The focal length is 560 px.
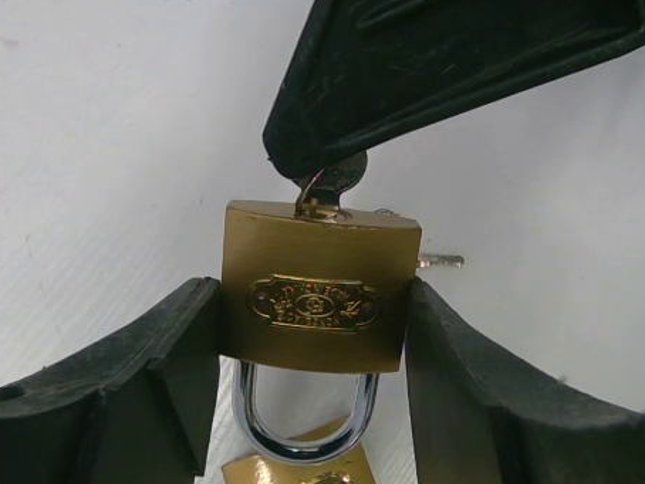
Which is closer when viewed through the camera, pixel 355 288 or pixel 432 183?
pixel 355 288

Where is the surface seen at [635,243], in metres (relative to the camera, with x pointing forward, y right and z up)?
(0.274, 0.157, -0.001)

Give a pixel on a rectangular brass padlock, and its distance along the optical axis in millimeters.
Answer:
[318, 287], 134 millimeters

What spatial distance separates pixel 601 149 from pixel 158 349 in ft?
0.878

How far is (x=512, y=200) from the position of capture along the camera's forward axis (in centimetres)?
27.6

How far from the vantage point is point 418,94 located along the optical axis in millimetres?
119

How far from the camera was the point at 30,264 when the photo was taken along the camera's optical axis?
255 millimetres

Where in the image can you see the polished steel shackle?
(304, 415)

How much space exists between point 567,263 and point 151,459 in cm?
26.8

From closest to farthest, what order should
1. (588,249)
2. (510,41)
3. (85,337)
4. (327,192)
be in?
1. (510,41)
2. (327,192)
3. (85,337)
4. (588,249)

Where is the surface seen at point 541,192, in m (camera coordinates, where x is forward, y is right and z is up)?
(0.278, 0.111, 0.025)

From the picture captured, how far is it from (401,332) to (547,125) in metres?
0.199

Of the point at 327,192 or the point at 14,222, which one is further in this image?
the point at 14,222

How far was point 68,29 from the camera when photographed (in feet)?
0.945

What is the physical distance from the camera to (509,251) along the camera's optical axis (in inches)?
10.60

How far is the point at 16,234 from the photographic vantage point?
0.259m

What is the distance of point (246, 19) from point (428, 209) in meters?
0.141

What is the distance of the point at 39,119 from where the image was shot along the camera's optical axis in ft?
0.899

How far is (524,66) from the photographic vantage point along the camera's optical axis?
11.2cm
